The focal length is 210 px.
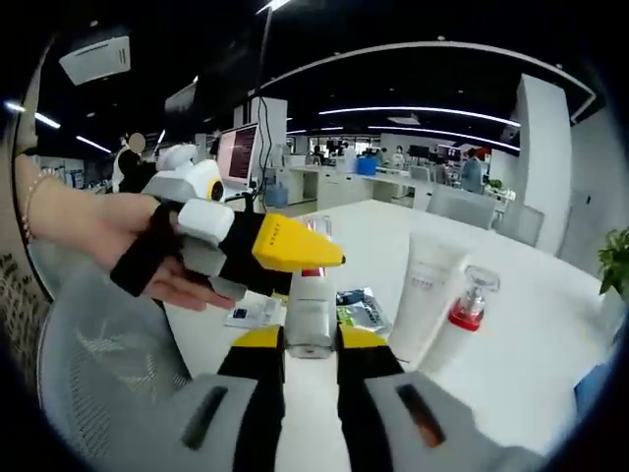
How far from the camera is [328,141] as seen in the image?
5.036 meters

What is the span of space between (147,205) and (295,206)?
147.43 inches

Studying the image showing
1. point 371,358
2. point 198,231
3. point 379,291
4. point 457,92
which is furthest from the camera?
point 457,92

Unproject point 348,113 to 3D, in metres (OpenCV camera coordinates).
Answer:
(0.975, -3.309, 4.867)

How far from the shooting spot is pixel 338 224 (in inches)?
30.60

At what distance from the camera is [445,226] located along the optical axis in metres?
0.791

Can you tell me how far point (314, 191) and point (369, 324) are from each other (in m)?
3.769

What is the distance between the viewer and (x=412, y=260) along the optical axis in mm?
179

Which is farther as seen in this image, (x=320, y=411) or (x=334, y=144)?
(x=334, y=144)

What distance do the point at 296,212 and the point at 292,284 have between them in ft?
11.107

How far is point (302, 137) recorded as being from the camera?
526.3 cm

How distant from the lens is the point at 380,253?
55.0cm

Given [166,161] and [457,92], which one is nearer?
[166,161]

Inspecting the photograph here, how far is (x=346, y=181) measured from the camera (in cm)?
283.5

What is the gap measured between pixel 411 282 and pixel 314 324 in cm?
12.4

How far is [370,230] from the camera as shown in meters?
0.720

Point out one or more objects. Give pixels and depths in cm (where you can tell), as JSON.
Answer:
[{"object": "tube", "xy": [423, 305], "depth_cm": 17.4}, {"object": "worktop", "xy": [531, 344]}]

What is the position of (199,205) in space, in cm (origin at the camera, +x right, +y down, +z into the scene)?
(-6.8, -1.8, 11.0)
